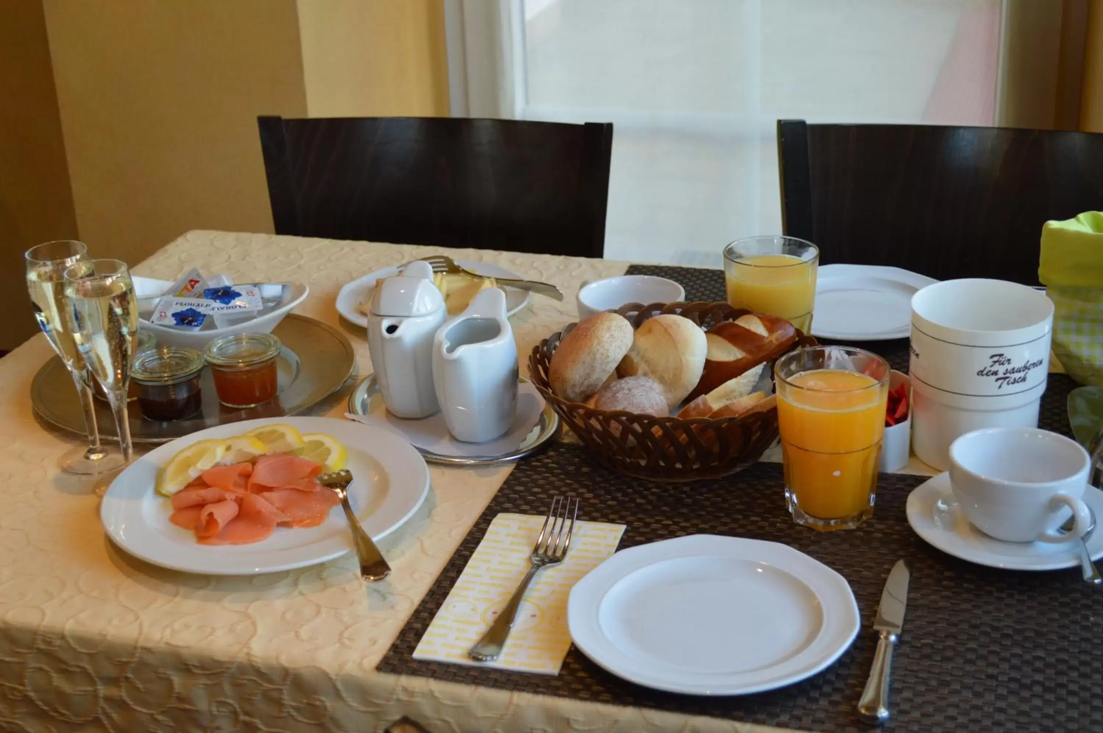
A ruler laid along the champagne flute seen at column 64, row 344 would read about 0.2 m.
Along its longest axis, the silver serving tray seen at column 296, row 368 measures 0.3 m.
Straight-line distance, the silver serving tray seen at column 296, row 368 to the white dinner plate seen at column 287, row 546: 0.3 m.
As the crow flies, the wicker bread basket seen at column 665, row 434 to the champagne flute seen at column 64, row 344 is 0.5 m.
In reality, the wicker bread basket seen at column 665, row 434 is 0.2 m wide.
